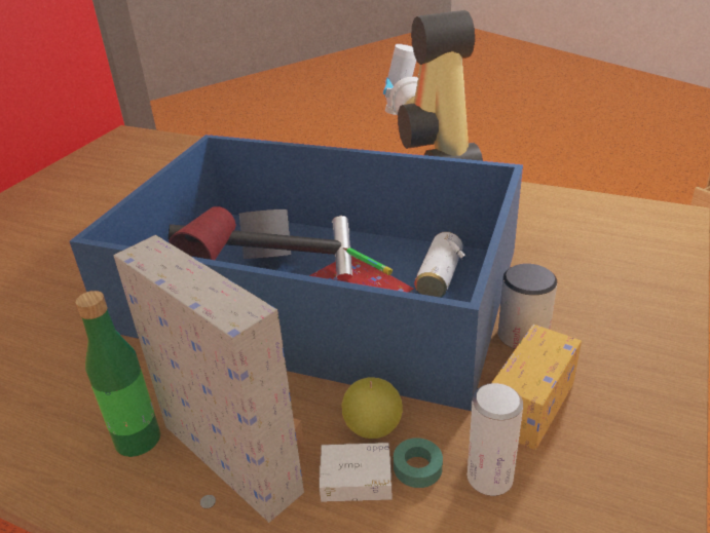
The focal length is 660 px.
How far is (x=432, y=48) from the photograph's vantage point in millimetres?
1130

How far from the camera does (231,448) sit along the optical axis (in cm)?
72.3

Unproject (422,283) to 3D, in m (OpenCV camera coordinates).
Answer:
(0.109, 0.028, 1.054)

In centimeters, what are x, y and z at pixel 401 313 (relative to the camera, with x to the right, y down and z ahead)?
(5.8, 5.9, 81.9)

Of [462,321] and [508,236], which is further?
[508,236]

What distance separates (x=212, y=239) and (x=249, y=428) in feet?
1.313

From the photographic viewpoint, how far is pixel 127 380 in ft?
2.534

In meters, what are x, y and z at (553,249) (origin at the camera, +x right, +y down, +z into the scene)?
(0.354, -0.031, 1.180)

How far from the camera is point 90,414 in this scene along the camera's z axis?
2.946 feet

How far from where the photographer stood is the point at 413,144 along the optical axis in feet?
3.948

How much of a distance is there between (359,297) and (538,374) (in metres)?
0.240

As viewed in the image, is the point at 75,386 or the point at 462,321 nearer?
the point at 462,321

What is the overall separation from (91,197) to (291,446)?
3.110 ft

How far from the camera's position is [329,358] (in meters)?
0.907

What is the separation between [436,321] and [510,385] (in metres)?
0.117

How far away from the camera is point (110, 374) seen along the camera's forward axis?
75.6 cm

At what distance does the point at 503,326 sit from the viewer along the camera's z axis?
0.959m

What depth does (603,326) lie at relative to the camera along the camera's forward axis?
1.001m

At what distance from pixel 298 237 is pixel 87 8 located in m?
0.972

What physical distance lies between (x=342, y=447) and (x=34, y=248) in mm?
818
